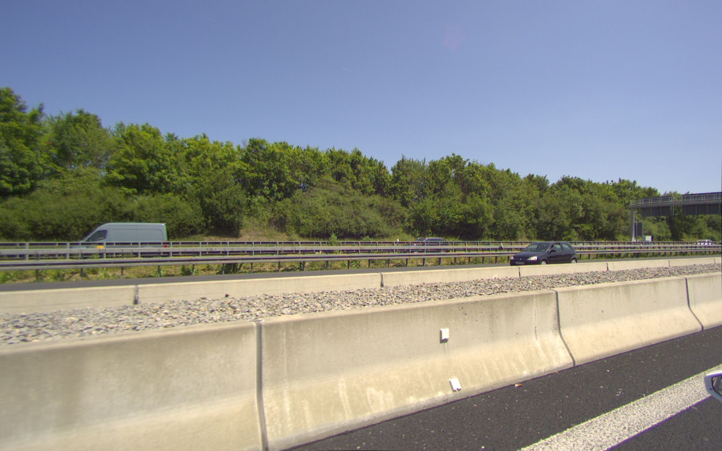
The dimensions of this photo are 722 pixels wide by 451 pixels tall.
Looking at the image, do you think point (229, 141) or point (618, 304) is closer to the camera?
point (618, 304)

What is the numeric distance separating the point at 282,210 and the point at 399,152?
23.1m

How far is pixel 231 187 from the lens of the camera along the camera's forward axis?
37541mm

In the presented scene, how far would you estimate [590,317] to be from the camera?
4.75 m

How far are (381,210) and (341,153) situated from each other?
1018cm

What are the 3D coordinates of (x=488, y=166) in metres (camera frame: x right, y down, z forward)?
(21.50, -10.27, 63.95)

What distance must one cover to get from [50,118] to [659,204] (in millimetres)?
93545

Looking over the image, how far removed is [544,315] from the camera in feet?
14.0

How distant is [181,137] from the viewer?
146ft

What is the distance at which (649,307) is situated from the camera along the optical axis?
219 inches

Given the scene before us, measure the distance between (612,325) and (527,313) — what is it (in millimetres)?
1739

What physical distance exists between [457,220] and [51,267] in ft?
152

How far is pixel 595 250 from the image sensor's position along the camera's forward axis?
3411 cm

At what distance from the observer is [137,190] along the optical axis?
3558 centimetres

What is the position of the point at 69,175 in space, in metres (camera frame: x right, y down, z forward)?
(-26.09, -4.50, 32.86)

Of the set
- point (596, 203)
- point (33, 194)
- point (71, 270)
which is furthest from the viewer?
point (596, 203)

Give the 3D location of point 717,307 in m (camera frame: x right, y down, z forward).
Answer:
(6.26, 1.36, 6.55)

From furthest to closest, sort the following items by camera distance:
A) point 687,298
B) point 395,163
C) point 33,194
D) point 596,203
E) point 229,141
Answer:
point 596,203 → point 395,163 → point 229,141 → point 33,194 → point 687,298

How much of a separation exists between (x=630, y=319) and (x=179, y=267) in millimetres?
16611

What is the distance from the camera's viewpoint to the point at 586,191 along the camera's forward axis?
6971 cm

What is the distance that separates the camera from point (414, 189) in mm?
61046

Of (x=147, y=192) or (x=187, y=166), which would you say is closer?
(x=147, y=192)
